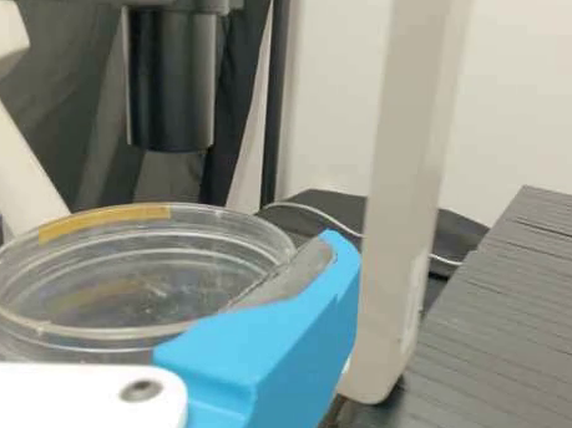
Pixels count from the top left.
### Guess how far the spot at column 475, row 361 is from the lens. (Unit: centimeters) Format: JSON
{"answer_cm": 33.0}

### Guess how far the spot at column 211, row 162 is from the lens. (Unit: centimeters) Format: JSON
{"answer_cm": 140.0}

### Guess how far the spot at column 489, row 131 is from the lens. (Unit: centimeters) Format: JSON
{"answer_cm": 102.4}

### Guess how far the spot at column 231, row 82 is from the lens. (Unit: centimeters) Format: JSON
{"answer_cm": 129.7}

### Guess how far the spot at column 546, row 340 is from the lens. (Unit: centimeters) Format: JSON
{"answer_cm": 35.4}

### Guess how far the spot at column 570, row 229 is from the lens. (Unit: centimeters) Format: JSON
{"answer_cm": 54.3}

